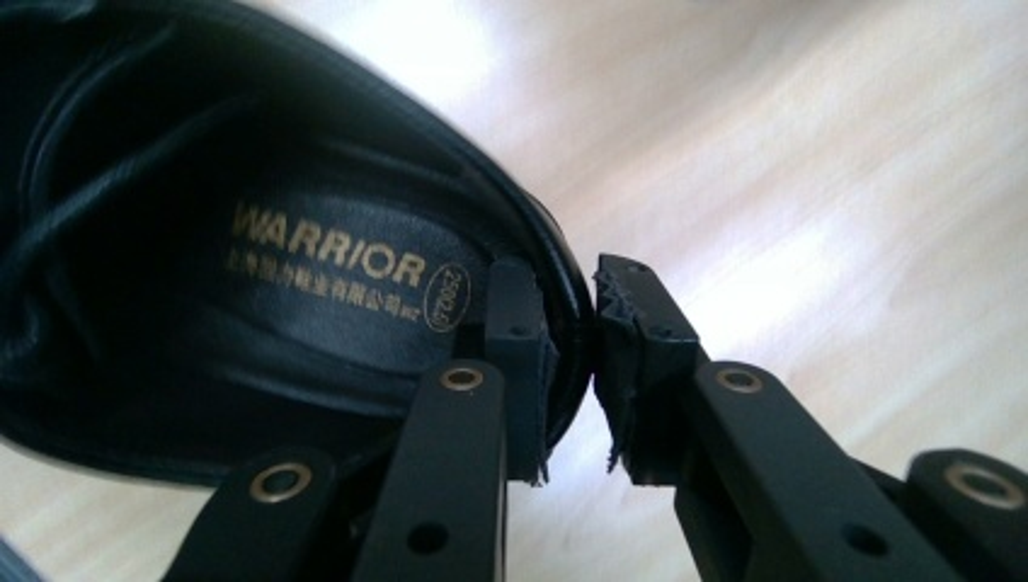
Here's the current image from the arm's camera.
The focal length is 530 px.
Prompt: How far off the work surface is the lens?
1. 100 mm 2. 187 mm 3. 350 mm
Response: 2

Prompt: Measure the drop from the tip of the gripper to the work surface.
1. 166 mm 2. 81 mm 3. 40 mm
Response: 2

